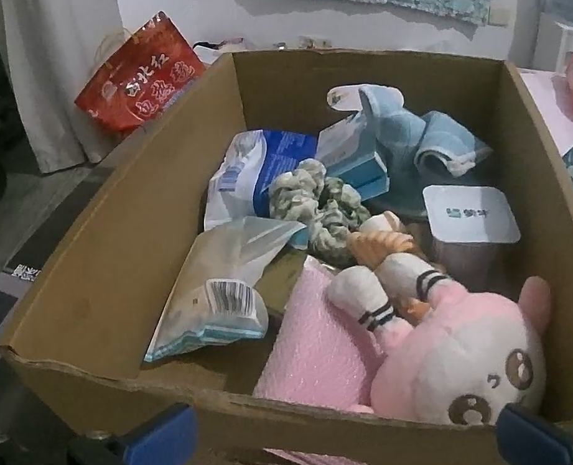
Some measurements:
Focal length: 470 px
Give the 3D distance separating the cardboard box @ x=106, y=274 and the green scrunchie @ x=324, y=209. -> Just about 16.3 centimetres.
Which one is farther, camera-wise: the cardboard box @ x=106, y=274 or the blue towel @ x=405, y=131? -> the blue towel
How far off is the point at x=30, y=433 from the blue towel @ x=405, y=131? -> That's roughly 39.2 centimetres.
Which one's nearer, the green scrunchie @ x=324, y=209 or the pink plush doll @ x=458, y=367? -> The nearer one is the pink plush doll.
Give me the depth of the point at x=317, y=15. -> Looks like 169.3 centimetres.
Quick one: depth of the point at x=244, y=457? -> It's 19.8 centimetres away.
